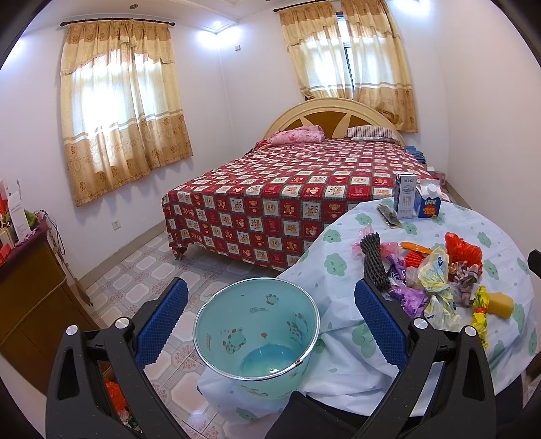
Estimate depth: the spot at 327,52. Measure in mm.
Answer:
Somewhere near 1951 mm.
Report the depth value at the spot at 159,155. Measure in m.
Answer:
I'd say 1.937 m.
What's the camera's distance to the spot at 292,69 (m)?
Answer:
Roughly 2.252 m from the viewpoint.
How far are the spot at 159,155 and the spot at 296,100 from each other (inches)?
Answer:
My estimate is 73.8 in.
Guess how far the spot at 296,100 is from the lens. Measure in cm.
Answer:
Around 245.9 cm.
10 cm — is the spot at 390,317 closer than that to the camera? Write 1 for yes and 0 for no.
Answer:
1
